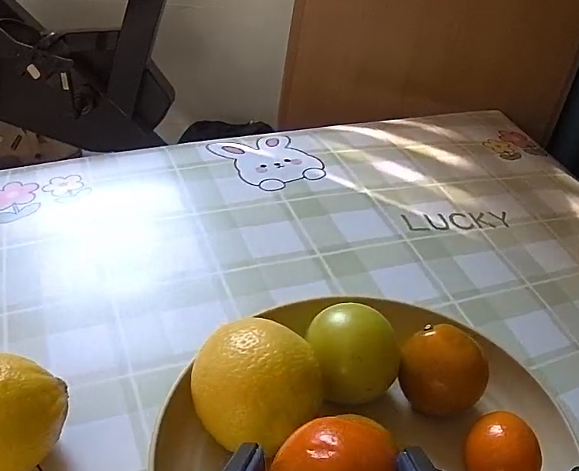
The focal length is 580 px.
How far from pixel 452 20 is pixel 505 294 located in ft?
1.080

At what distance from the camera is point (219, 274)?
0.338 m

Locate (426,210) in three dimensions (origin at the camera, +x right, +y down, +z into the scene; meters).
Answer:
(0.100, -0.019, 0.417)

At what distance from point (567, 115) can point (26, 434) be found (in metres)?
0.606

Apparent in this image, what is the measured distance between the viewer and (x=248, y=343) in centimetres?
22.6

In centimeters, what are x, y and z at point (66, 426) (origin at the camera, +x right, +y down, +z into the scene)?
(-10.6, 8.6, 24.6)

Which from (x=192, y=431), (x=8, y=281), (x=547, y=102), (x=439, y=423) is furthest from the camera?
(x=547, y=102)

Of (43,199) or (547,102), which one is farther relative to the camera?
(547,102)

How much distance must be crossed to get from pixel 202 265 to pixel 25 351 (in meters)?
0.116

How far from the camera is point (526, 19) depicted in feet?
1.758

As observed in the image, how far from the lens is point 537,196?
1.501 ft

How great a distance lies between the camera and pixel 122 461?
0.235 metres

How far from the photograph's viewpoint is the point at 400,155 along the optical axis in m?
0.477

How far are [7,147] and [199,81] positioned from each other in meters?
0.457

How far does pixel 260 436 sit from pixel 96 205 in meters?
0.229

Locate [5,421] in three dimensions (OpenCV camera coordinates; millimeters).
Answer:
(-111, 68, 197)

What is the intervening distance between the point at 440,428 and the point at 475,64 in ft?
1.439

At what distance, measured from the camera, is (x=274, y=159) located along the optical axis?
44.8 centimetres

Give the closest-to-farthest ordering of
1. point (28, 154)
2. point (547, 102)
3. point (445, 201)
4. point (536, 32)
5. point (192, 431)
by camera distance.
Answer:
point (192, 431), point (445, 201), point (536, 32), point (547, 102), point (28, 154)

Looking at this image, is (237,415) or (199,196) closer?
(237,415)

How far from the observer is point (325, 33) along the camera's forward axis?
579mm

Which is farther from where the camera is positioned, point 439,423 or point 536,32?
point 536,32

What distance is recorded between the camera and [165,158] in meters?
0.437
